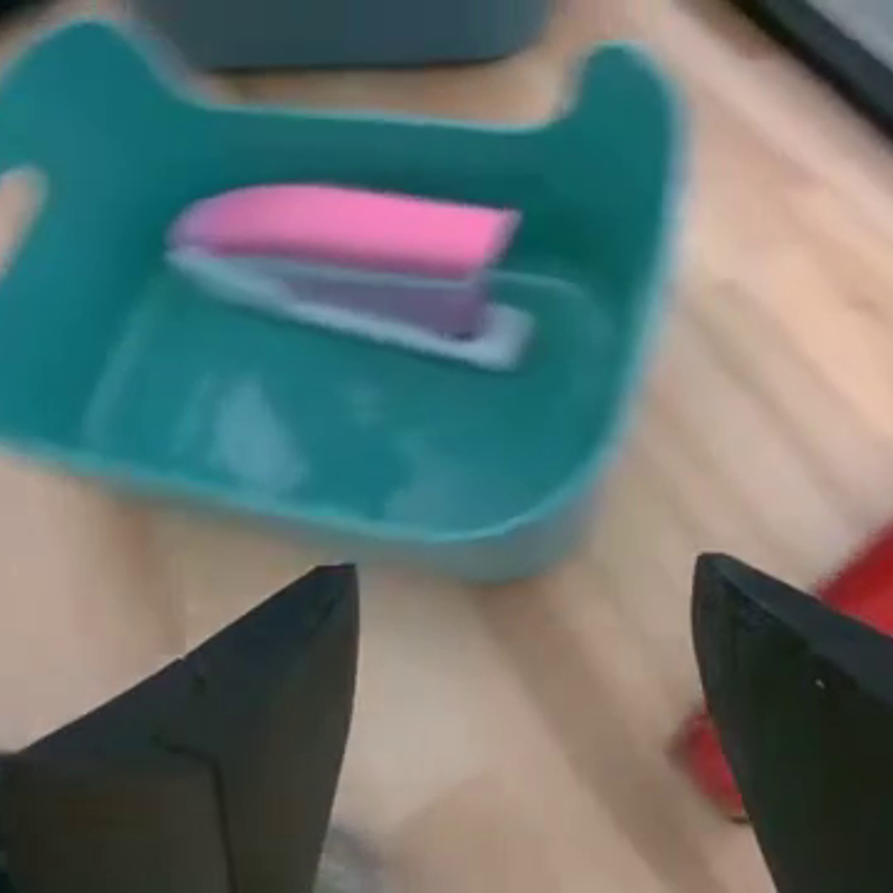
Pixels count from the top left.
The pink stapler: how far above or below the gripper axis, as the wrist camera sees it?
Offset is 0.6 inches up.
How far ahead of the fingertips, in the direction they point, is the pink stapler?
8.8 inches ahead.
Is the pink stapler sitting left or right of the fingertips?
Left, judging by the image.
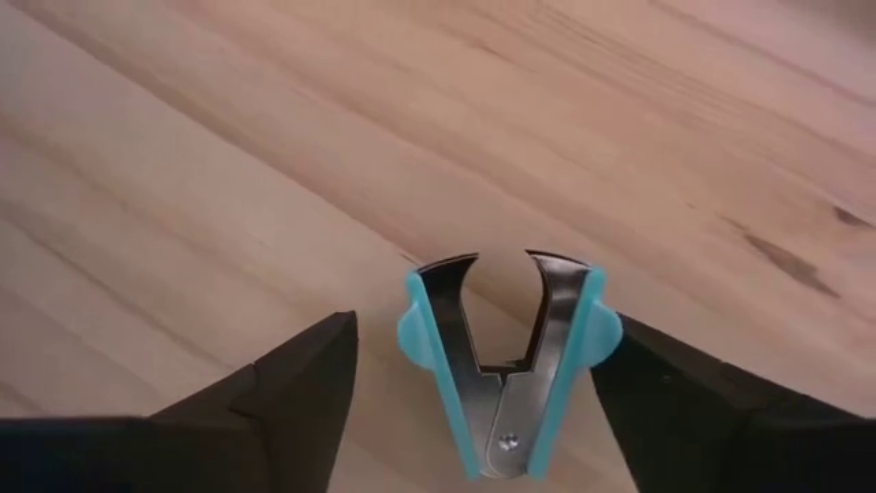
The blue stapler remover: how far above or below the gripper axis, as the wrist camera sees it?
Offset is 0.5 inches down.
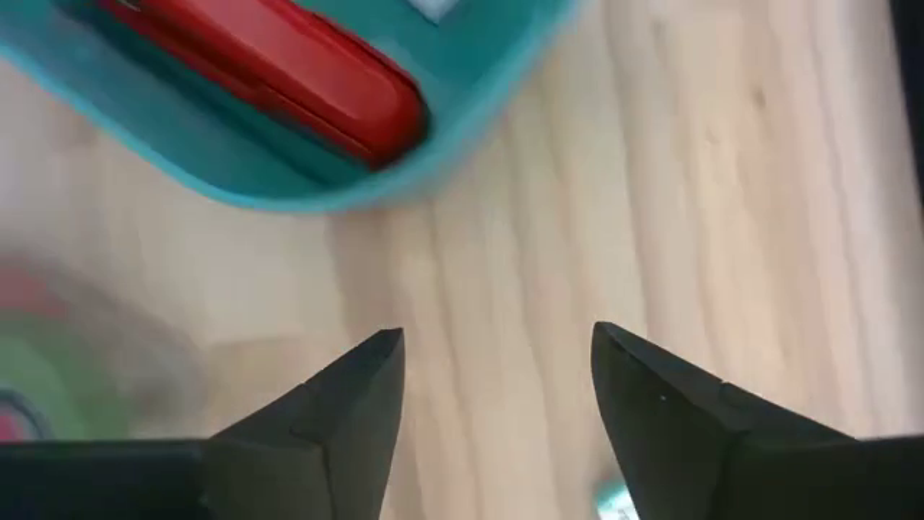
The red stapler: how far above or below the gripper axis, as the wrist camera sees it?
Offset is 2.8 inches up.
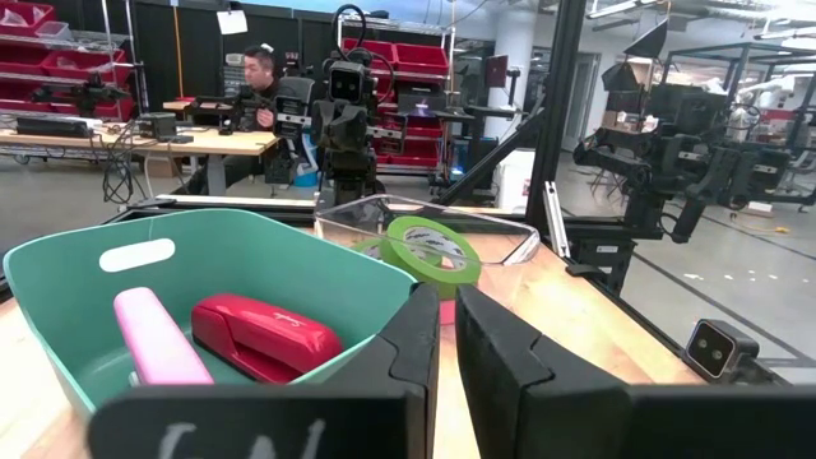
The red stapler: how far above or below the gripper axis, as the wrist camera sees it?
Offset is 5.5 inches down.
